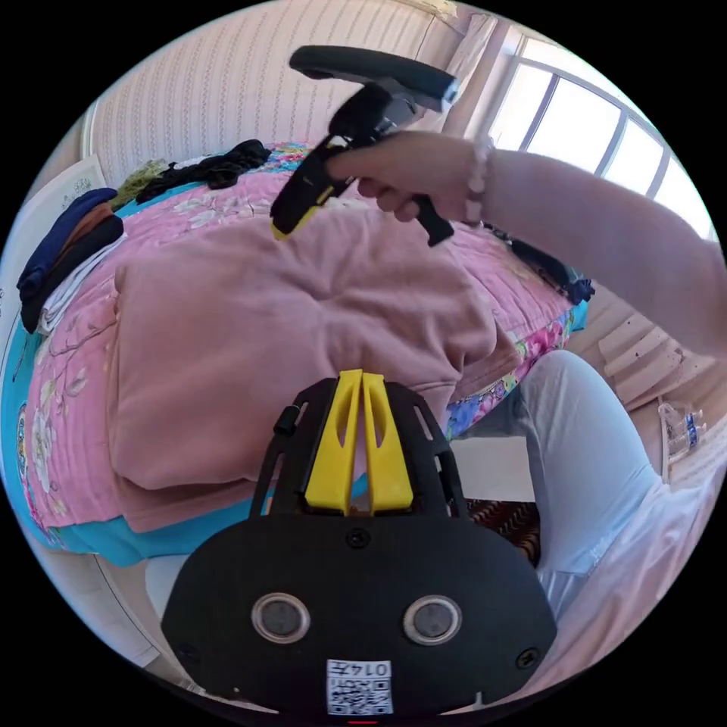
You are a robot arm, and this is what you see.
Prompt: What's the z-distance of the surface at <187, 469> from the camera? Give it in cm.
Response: 12.8 cm

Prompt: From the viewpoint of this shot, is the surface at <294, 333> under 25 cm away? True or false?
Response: true

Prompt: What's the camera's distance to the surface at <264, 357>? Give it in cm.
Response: 17.2 cm

